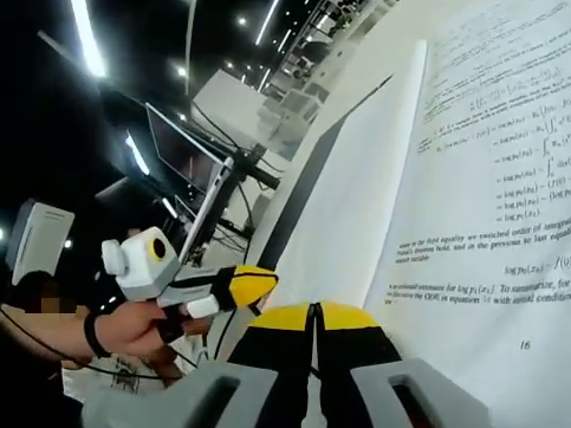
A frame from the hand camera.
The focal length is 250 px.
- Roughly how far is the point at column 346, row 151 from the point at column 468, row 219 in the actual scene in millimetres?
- Around 213 millimeters
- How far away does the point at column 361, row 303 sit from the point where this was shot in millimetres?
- Around 120 millimeters
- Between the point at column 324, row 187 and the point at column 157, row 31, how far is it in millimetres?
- Around 3717 millimeters
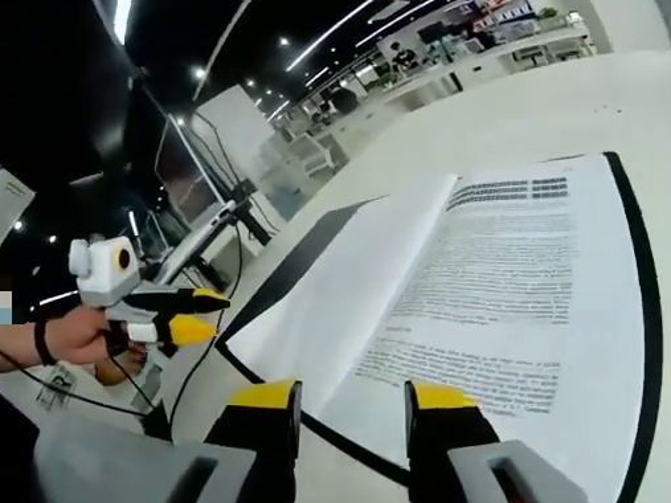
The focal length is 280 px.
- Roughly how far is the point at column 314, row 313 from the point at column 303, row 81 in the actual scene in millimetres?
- Around 5146 millimeters
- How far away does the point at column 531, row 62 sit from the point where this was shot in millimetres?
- Around 2777 millimeters
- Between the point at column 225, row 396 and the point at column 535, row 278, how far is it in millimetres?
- Around 314 millimeters
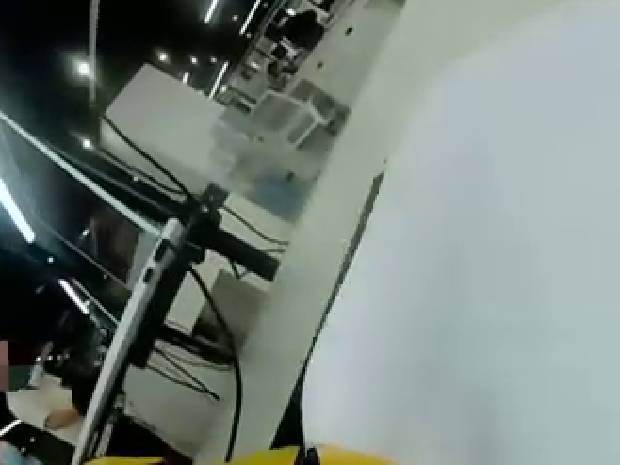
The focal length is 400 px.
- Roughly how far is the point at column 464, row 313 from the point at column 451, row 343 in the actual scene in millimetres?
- Around 15 millimeters
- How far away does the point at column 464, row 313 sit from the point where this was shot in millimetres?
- Around 164 millimeters
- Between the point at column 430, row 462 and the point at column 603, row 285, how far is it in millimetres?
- Around 91 millimeters
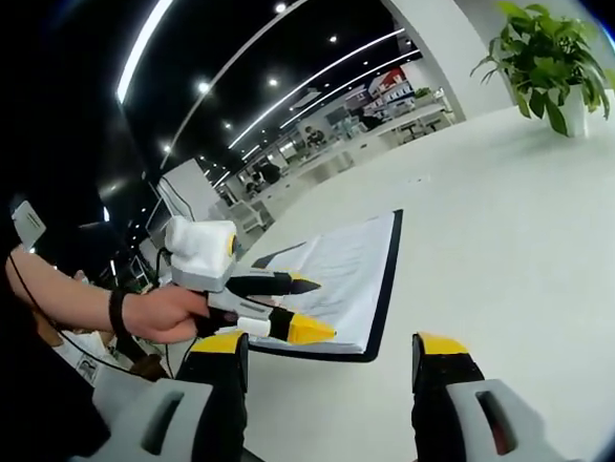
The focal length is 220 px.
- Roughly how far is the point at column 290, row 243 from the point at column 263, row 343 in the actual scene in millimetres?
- Around 383 millimeters
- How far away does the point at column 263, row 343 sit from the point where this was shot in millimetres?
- Around 299 millimeters
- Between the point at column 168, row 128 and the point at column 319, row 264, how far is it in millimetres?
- Around 4190 millimeters
